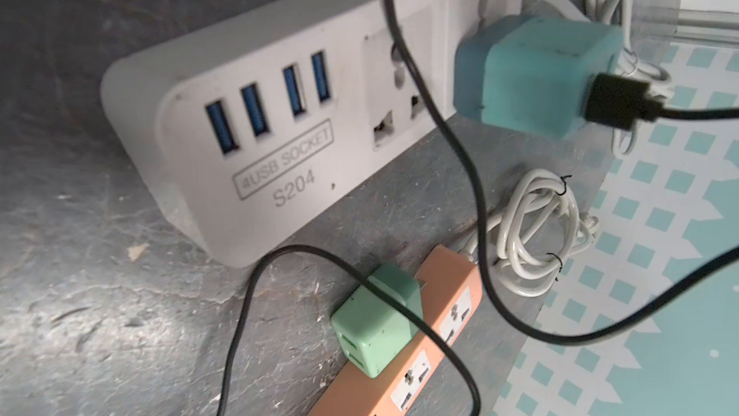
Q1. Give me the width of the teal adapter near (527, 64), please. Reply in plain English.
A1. roughly 4.6cm

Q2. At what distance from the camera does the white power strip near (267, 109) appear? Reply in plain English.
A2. About 9.5cm from the camera.

